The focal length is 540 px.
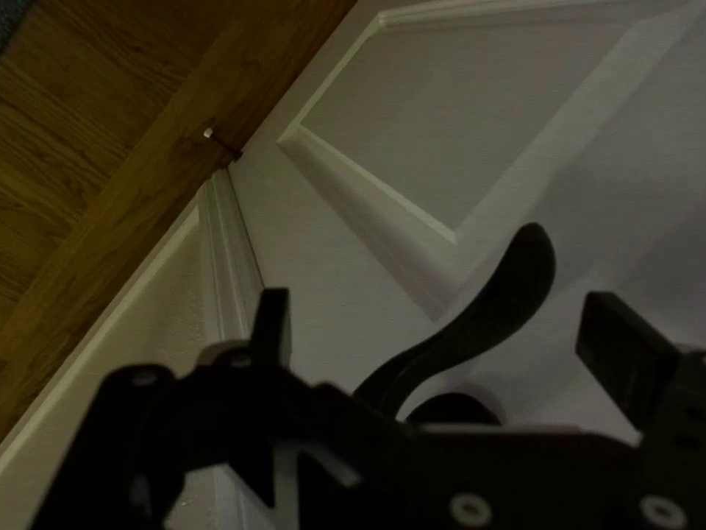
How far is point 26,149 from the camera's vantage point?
3.141 ft

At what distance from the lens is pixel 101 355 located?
0.913 metres

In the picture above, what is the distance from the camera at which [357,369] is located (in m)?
0.334

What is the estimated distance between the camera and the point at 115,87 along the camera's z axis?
0.964 m

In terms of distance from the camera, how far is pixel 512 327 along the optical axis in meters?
0.196

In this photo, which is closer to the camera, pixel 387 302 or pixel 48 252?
pixel 387 302

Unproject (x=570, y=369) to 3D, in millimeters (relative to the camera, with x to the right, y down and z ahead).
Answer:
(89, 43, 225)

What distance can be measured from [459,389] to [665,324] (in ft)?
0.310

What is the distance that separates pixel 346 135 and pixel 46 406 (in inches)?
32.39

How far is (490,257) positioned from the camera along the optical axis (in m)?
0.304

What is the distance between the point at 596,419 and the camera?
20.4 centimetres

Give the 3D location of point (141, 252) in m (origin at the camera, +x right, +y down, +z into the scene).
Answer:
(-0.429, -0.025, 1.082)

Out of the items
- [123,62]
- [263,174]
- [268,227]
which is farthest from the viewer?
[123,62]

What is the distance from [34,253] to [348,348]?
0.911 metres

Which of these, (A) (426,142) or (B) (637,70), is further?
(A) (426,142)

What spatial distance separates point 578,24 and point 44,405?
42.98 inches

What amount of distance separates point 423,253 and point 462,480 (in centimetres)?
28.9

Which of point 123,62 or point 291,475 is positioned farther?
point 123,62

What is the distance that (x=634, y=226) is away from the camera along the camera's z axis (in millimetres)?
244

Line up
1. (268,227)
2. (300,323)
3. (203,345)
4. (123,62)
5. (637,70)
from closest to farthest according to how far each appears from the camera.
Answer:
1. (637,70)
2. (300,323)
3. (203,345)
4. (268,227)
5. (123,62)

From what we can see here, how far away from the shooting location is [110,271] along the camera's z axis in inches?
42.50

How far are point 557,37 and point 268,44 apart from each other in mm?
739

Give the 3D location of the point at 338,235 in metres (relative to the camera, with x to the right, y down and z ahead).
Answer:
(-0.013, -0.026, 0.474)
